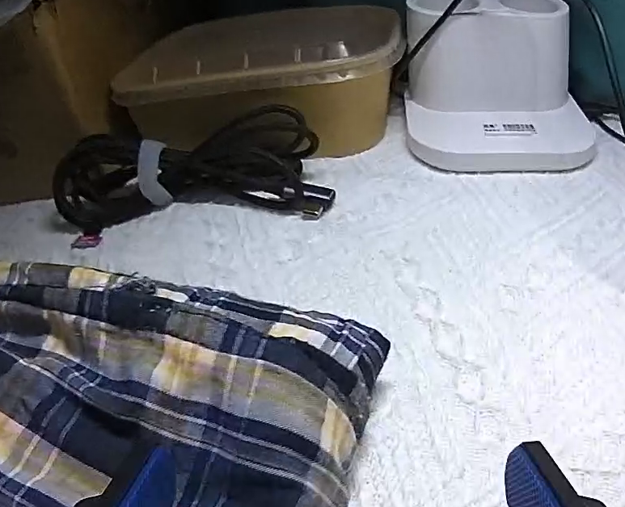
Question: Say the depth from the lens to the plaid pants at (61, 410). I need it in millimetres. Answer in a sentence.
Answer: From the lens, the plaid pants at (61, 410) is about 117 mm away.

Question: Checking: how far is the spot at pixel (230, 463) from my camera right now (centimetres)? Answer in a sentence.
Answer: In camera coordinates, the spot at pixel (230, 463) has a depth of 10.9 cm.

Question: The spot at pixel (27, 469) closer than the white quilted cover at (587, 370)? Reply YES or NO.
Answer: YES

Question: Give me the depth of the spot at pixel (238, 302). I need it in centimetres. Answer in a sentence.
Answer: The spot at pixel (238, 302) appears at a camera distance of 14.2 cm.

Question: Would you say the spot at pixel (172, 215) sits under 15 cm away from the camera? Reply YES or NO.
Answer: NO

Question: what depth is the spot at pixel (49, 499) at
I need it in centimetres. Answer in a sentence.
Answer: The depth of the spot at pixel (49, 499) is 9.9 cm.

